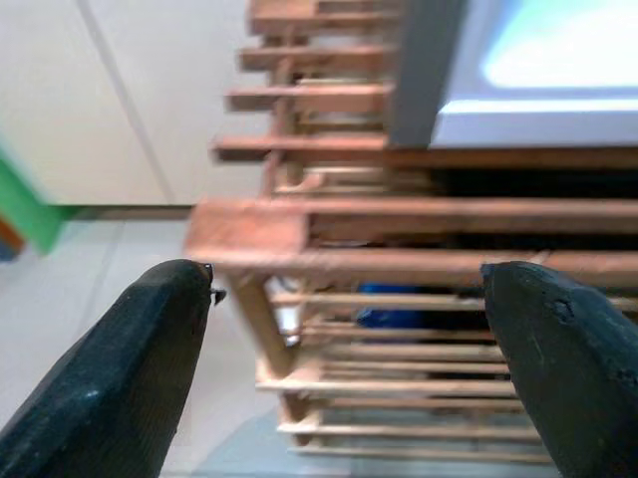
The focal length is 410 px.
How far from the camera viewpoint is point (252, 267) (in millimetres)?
204

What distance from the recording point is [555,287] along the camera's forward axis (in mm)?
76

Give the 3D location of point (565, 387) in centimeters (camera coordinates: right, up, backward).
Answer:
(4.4, -2.7, -7.1)

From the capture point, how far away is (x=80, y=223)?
98.5 centimetres

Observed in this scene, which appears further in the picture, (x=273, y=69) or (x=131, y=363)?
(x=273, y=69)

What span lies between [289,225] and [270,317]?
85 mm

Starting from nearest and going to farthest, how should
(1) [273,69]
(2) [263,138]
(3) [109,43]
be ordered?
(2) [263,138], (1) [273,69], (3) [109,43]

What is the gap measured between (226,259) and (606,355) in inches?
6.63

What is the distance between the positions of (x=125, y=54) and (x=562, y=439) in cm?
75.4

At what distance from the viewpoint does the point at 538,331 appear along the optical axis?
77 mm

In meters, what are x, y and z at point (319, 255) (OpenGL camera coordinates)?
(0.000, -0.011, -0.207)

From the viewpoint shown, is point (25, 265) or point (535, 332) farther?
point (25, 265)

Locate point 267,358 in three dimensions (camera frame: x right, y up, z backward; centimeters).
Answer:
(-4.1, -9.9, -32.1)

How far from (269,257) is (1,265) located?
1.004m

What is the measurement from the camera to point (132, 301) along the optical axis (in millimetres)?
72

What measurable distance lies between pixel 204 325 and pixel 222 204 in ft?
0.424

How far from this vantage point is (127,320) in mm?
67

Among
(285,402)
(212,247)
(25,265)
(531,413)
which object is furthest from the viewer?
(25,265)

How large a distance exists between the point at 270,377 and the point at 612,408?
0.311 metres

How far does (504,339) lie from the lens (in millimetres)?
91

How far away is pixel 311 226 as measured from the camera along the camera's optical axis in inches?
8.43

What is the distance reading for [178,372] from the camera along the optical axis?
7.8 centimetres

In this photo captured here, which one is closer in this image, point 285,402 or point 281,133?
point 281,133
